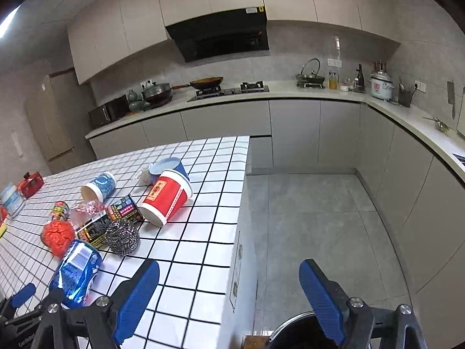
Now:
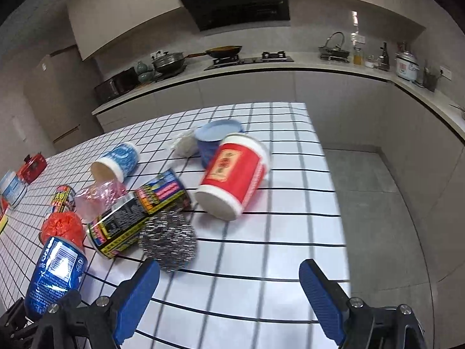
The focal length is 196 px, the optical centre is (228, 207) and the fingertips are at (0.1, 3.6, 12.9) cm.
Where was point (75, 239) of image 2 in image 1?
[69, 241]
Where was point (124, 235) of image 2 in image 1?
[100, 237]
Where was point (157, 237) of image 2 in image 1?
[115, 234]
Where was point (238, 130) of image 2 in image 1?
[176, 166]
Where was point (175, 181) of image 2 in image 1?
[132, 204]
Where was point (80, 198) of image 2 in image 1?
[72, 210]
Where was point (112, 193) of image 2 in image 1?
[94, 209]
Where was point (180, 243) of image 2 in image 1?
[128, 239]
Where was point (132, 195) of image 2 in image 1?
[105, 212]
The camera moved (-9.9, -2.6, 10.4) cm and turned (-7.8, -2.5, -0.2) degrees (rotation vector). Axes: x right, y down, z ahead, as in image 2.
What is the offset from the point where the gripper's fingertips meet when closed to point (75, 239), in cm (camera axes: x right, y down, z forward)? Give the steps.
Match in image 1: (69, 241)
Lens distortion: too large to triangulate
Depth by eye ≈ 20.5 cm
Right of the camera ≈ -21.0 cm
Down from the camera ≈ 4.4 cm
From the fingertips = (right, down, depth) - fingertips = (-21.0, 4.4, 20.5) - (0.1, 3.6, 12.9) = (-21.1, 0.8, 7.6) cm
Between the fingers? no
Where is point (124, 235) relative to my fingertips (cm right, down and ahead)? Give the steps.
Match in image 1: (100, 237)
Lens distortion: too large to triangulate
Depth by eye ≈ 19.3 cm
Right of the camera ≈ -11.5 cm
Down from the camera ≈ 3.0 cm
From the fingertips = (right, down, depth) - fingertips = (-11.5, 3.0, 19.3) - (0.1, 3.6, 12.9) = (-11.6, -0.6, 6.4) cm
Between the fingers? no
